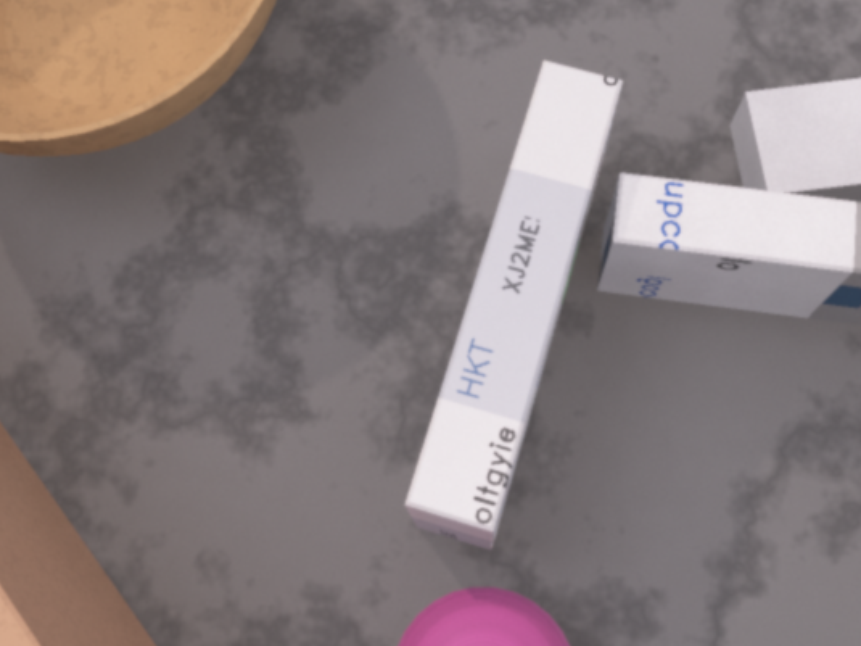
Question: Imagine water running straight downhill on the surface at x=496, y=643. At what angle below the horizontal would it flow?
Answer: 24°

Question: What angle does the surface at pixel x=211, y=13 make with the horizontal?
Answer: 36°

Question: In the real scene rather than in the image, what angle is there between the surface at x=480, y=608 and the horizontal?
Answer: 50°

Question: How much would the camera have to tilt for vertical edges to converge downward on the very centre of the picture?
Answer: 16°

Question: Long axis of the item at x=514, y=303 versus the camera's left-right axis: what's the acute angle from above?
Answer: 73°

